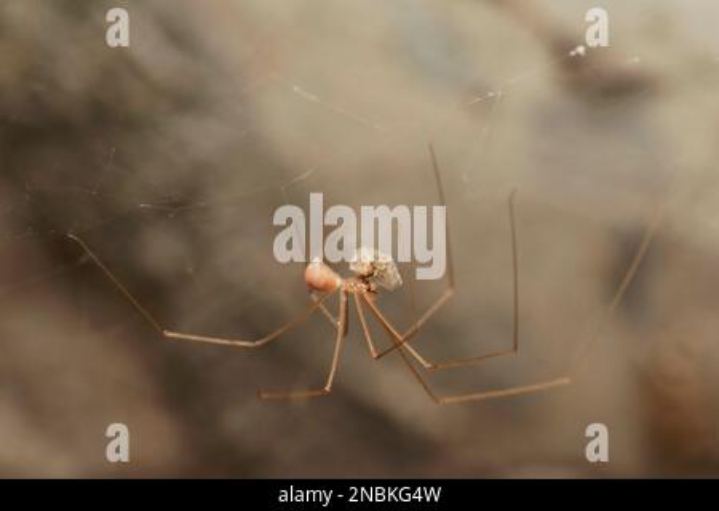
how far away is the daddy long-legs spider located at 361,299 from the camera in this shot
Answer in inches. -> Estimated at 4 in.
